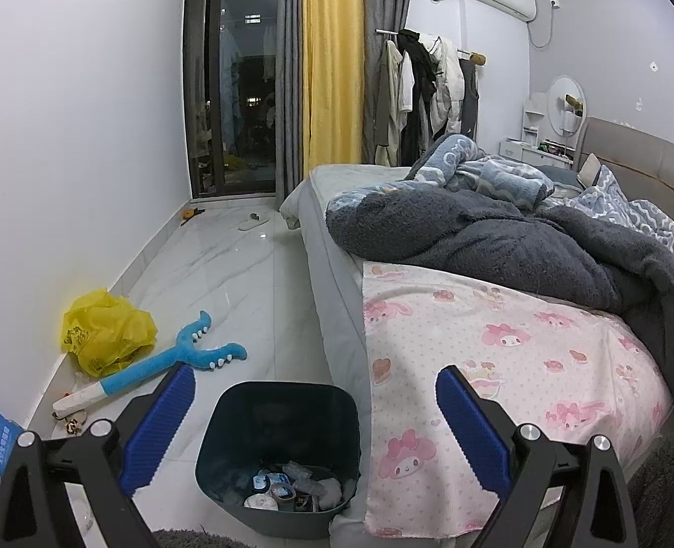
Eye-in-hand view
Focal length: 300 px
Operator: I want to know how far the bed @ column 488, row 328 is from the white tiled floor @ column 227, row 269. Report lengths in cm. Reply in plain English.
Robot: The distance separating the bed @ column 488, row 328 and the white tiled floor @ column 227, row 269 is roughly 125.5 centimeters.
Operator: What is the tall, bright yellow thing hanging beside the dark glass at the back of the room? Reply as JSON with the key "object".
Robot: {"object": "curtain"}
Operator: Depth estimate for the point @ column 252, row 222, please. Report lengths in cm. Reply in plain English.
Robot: Measured from the camera, the point @ column 252, row 222 is 193.4 centimeters away.
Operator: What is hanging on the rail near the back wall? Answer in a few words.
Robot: Clothes, including dark and white ones
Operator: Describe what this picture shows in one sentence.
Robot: A robot gripper's two fingers reach into a bedroom with an unmade bed, an open dark bin and a few things lying on a pale, shiny floor.
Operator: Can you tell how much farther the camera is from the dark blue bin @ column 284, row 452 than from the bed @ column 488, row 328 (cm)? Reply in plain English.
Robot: The camera's distance to the dark blue bin @ column 284, row 452 is greater than its distance to the bed @ column 488, row 328 by 22.3 centimeters.
